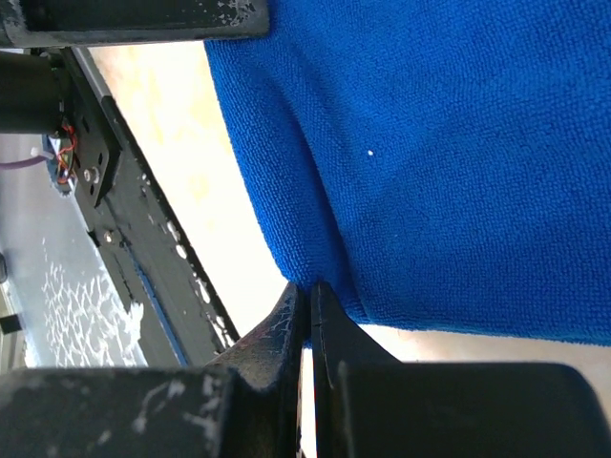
Find the distance between pixel (336, 52) and the camera.
A. 14.4 cm
B. 7.5 cm

A

Between pixel (581, 247) and pixel (215, 213), what's the distance?
A. 18.5 cm
B. 10.7 cm

A

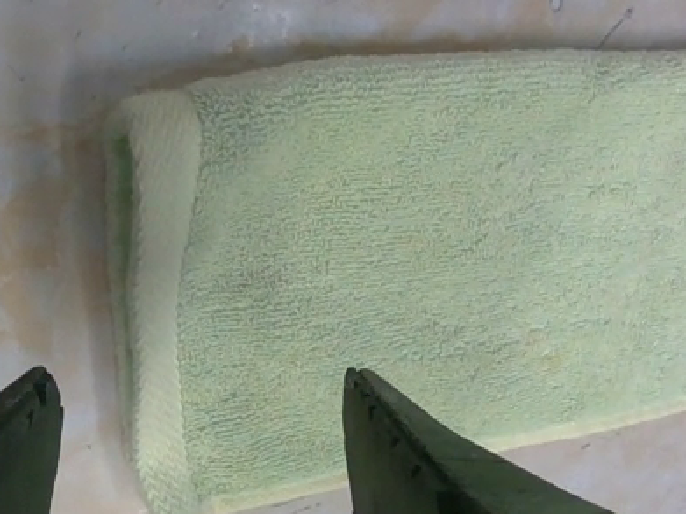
Find the distance between pixel (316, 320) and the camera.
A. 2.1 cm
B. 4.6 cm
C. 21.0 cm
D. 9.8 cm

C

Between pixel (309, 492) and pixel (316, 320), what's the distance?
A. 3.7 cm
B. 7.9 cm
C. 11.5 cm
D. 5.4 cm

D

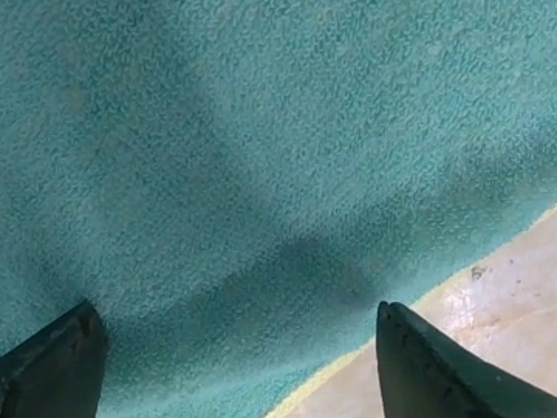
Find the distance between pixel (331, 262) and the camera.
A. 33.0 cm
B. 16.0 cm
C. 7.8 cm

B

Between pixel (79, 239) and pixel (166, 341), what's the distance?
A. 7.2 cm
B. 3.5 cm
C. 5.0 cm
D. 2.4 cm

B

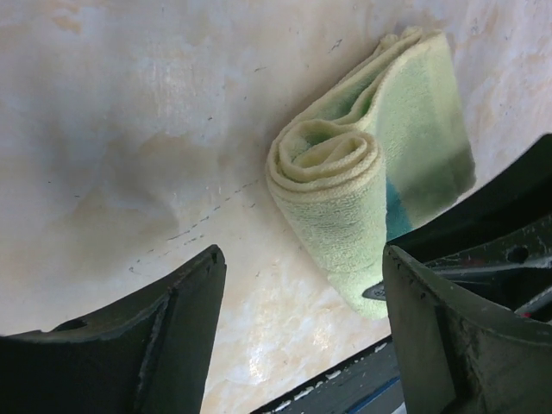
Find the distance between pixel (184, 254) and the camera.
A. 12.1 cm
B. 17.0 cm

B

Between pixel (175, 351) and pixel (184, 254), what's the distance?
A. 7.9 cm
B. 4.7 cm

A

